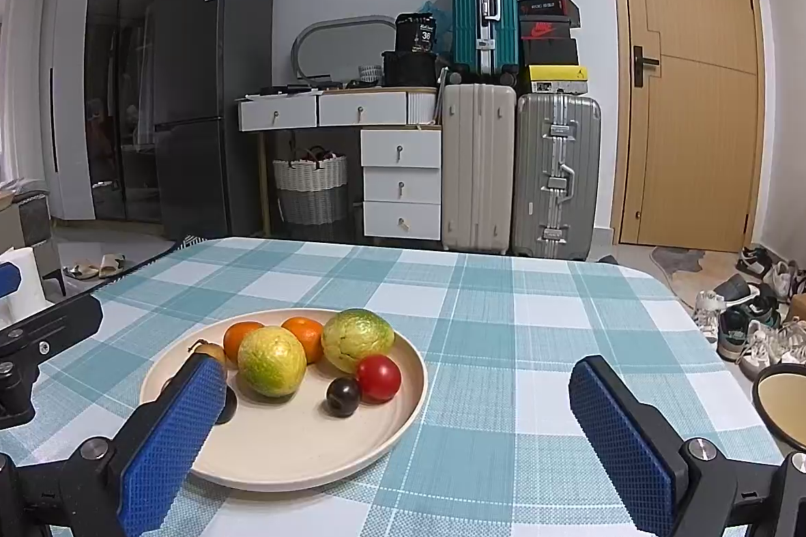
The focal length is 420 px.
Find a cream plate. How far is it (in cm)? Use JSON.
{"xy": [277, 445], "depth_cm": 23.2}
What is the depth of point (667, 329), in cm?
35.2
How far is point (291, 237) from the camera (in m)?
2.004
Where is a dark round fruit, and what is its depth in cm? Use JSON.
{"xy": [342, 398], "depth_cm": 25.3}
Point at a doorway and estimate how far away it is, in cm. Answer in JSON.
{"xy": [691, 103], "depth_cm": 175.2}
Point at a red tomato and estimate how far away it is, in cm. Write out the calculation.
Location: (376, 374)
Opposite edges: (369, 355), (388, 399)
Span in the image = √((388 − 369)² + (399 − 355)²) = 48 px
True span ≈ 3.3 cm
Distance from the camera = focal length × true span ÷ span in the image = 420 × 3.3 ÷ 48 = 28.9 cm
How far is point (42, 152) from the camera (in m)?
2.408
